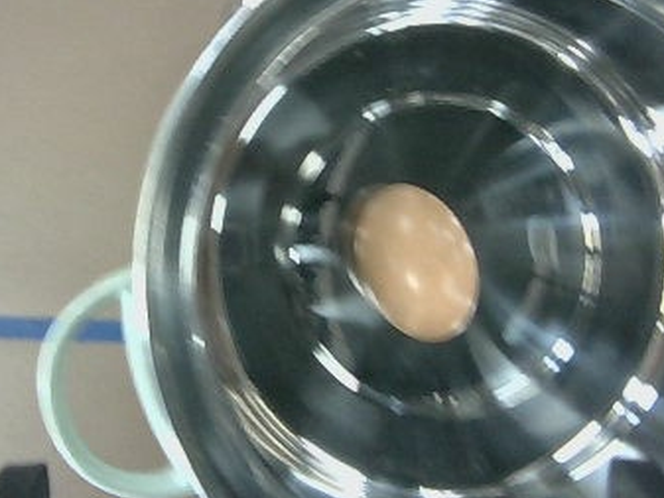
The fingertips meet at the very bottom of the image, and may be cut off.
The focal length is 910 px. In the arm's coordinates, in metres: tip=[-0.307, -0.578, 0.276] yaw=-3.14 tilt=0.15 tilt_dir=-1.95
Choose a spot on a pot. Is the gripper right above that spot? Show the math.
Pot: at (546, 67)
Going straight down, the gripper lands at: (252, 311)
Gap right in the picture ≈ 0.122 m
Gap up in the picture ≈ 0.101 m
Picture right, in the arm's axes = (cos(yaw), sin(yaw)) = (cos(-3.14), sin(-3.14)) = (-1.000, -0.002)
Picture up, in the arm's axes = (-sin(yaw), cos(yaw)) = (0.002, -1.000)
Move = gap right × picture right + gap up × picture up = 0.122 × (-1.000, -0.002) + 0.101 × (0.002, -1.000) = (-0.122, -0.101) m
Target = tip + move = (-0.307, -0.578) + (-0.122, -0.101) = (-0.429, -0.679) m
Length of the move = √((-0.122)² + (-0.101)²) = 0.158 m
Lined up (within 0.02 m)? 0.158 ≥ 0.02, so no
